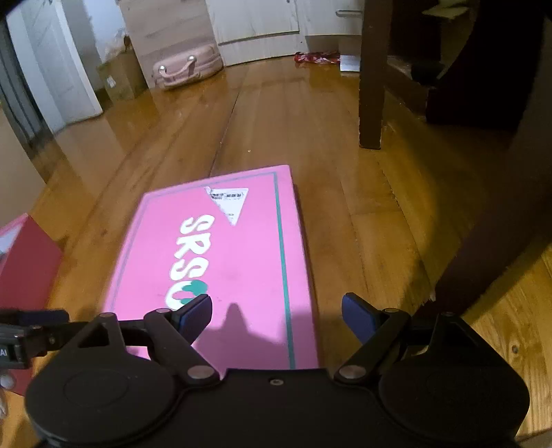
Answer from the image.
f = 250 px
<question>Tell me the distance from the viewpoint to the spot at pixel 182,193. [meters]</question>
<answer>0.299</answer>
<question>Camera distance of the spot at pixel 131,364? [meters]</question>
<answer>0.054</answer>
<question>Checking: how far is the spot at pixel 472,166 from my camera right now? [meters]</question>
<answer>0.320</answer>
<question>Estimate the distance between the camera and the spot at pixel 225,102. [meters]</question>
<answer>0.643</answer>
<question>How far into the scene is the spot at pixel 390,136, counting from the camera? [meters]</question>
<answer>0.403</answer>
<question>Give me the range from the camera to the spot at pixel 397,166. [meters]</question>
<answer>0.346</answer>
